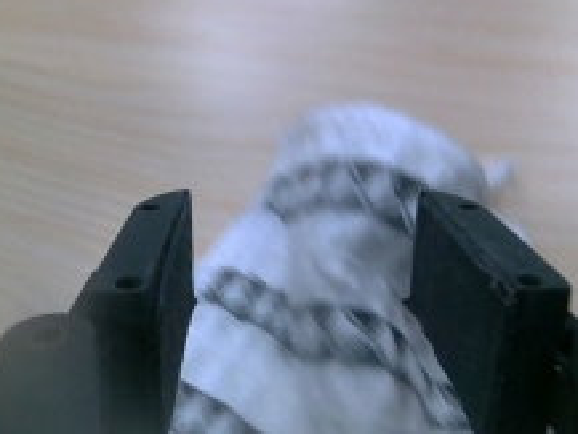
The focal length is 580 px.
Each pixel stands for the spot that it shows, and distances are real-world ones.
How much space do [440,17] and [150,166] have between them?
0.146 metres

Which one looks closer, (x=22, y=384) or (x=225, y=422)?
(x=22, y=384)

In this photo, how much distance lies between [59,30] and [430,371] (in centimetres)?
26.6

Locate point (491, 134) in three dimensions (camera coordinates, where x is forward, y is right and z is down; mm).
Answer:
(209, 71, -29)

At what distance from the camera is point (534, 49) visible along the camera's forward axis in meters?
0.238

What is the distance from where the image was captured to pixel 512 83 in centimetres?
22.6

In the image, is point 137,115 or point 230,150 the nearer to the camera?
point 230,150

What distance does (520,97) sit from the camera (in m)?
0.220

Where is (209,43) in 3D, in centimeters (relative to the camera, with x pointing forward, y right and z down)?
(27.1, -3.8, -8.2)

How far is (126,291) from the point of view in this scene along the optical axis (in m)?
0.071

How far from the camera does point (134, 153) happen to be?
0.226 meters

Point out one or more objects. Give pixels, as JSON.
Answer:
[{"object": "cloth", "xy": [358, 163]}]

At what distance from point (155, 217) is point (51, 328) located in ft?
0.097

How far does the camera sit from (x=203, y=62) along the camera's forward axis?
0.860 feet

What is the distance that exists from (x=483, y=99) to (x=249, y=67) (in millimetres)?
99

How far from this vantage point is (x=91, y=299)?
71 millimetres

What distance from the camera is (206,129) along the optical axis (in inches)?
9.07

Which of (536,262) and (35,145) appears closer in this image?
(536,262)
